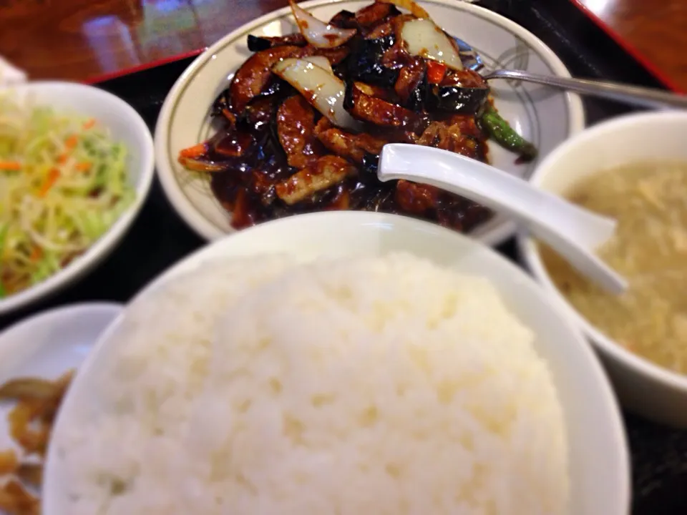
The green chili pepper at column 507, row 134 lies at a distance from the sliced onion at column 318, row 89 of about 10.9 cm.
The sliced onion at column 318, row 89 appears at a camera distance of 37.0 cm.
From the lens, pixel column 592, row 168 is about 29.9 cm away.
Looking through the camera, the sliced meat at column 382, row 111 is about 36.2 cm away.
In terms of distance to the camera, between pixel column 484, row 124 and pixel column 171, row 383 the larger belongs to pixel column 484, row 124.
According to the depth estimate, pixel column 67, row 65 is 43.3 cm from the camera.
